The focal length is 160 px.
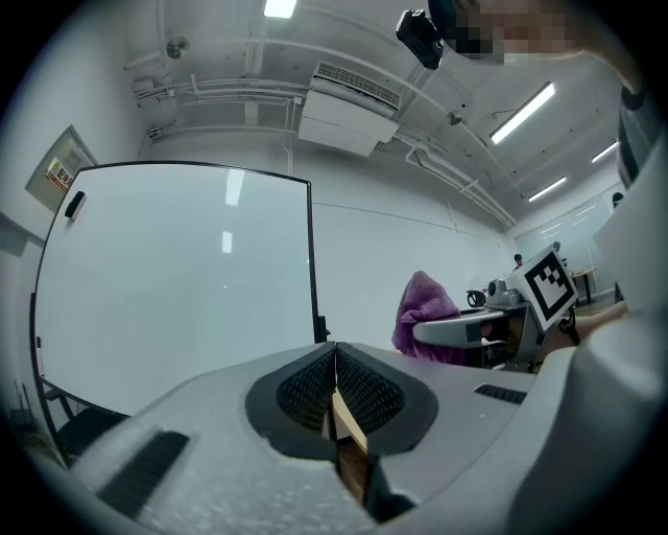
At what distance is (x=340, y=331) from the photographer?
1.212m

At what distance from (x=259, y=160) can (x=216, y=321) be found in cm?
163.7

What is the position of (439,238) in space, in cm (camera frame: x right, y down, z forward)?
(147.4, -37.0, 194.9)

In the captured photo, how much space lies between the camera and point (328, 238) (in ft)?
4.573

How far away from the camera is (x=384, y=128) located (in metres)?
1.292

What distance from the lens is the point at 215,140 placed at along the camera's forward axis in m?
1.217

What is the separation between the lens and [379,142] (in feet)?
5.325

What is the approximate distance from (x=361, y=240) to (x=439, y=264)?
45.36 inches

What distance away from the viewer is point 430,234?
1.897 metres

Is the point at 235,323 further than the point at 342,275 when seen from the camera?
No

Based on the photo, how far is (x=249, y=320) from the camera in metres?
0.414

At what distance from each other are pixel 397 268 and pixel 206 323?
5.138 feet

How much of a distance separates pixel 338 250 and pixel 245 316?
106.7 cm

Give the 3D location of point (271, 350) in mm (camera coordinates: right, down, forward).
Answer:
(-182, 251, 415)

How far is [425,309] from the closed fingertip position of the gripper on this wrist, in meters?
0.109

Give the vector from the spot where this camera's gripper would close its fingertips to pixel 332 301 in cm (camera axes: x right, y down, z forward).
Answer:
(-2.0, 23.9, 114.8)

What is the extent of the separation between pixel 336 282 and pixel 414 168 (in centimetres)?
242.6

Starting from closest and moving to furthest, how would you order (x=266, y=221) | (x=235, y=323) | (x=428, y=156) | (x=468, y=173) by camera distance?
(x=235, y=323)
(x=266, y=221)
(x=428, y=156)
(x=468, y=173)

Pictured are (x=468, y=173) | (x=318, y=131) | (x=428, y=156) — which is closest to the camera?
(x=318, y=131)

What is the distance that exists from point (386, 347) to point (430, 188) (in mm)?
2506

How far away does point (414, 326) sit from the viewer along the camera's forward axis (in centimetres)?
16.4

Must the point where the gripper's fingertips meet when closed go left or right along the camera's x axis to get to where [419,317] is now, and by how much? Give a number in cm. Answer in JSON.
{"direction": "right", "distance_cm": 8.9}

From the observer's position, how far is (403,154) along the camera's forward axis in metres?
2.059

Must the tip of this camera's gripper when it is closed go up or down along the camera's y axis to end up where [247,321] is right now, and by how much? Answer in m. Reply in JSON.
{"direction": "down", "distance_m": 0.108}

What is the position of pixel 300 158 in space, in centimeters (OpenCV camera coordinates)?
(-38.2, -121.1, 157.0)

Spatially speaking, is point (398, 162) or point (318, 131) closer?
point (318, 131)

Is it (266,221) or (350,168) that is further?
(350,168)
